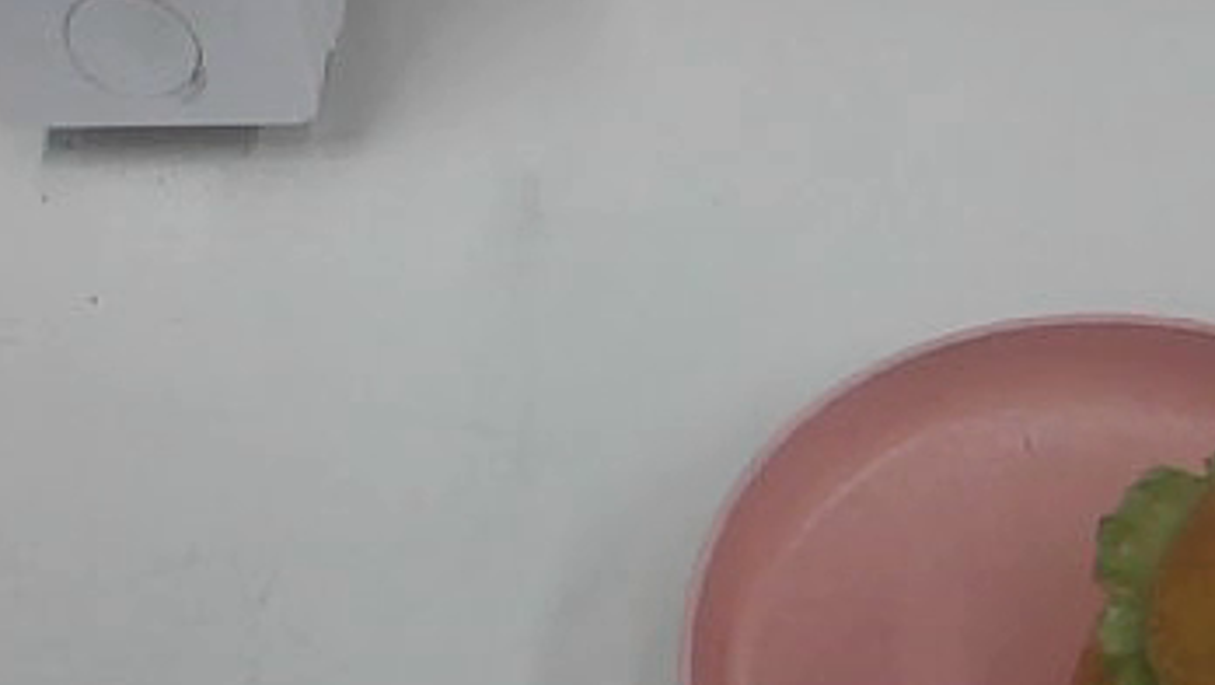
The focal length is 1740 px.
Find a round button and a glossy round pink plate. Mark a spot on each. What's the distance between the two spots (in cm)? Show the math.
Round button: at (134, 47), depth ≈ 47.5 cm
Glossy round pink plate: at (895, 578), depth ≈ 41.8 cm
Offset across the image ≈ 24.3 cm
Depth offset = 47.5 - 41.8 = 5.7 cm
Distance = √(offset across the image² + depth offset²) = √(24.3² + 5.7²) = 25.0 cm
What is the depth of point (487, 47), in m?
0.540
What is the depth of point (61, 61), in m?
0.477
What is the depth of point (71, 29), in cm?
46.9
